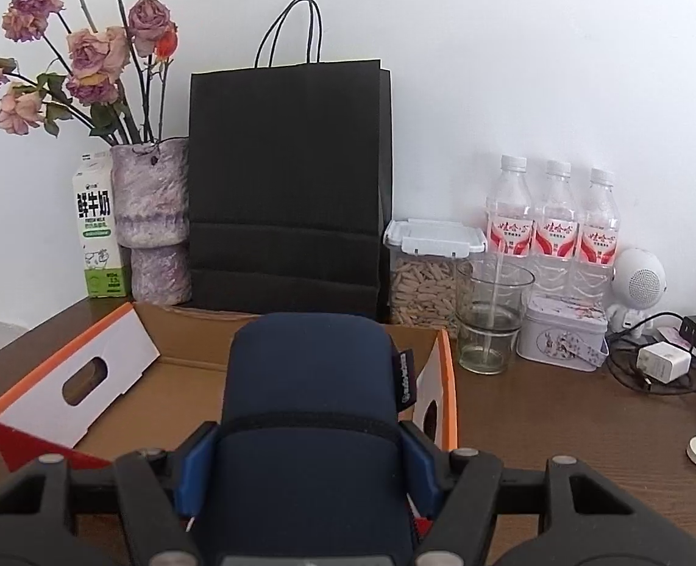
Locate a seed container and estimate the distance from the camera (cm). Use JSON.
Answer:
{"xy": [429, 274], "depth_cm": 52.8}

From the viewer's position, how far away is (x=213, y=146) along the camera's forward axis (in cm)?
54.1

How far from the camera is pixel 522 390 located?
447 millimetres

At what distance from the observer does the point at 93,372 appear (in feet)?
1.27

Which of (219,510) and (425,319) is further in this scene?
(425,319)

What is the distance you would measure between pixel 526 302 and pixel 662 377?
0.701 ft

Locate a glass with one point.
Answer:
[490,316]

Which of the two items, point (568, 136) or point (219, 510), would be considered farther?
point (568, 136)

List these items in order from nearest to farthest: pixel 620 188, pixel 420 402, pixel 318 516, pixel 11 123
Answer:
pixel 318 516, pixel 420 402, pixel 11 123, pixel 620 188

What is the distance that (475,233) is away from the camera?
1.841ft

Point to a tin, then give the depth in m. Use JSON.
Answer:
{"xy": [561, 335], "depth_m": 0.486}

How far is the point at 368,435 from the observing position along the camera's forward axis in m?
0.12

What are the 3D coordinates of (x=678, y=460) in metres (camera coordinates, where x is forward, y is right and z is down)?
(0.323, 0.321, 0.157)

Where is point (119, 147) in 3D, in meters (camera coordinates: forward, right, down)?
(0.542, -0.305, -0.191)

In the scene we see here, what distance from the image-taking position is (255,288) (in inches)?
22.90

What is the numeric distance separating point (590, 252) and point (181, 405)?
51.6 cm

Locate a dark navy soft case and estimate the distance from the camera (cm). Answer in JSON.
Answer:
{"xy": [311, 390], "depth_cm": 13.3}

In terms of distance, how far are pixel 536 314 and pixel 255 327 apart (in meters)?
0.42

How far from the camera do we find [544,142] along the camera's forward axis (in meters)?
0.55

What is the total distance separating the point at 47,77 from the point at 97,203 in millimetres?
218

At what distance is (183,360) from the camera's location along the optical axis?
0.47 m
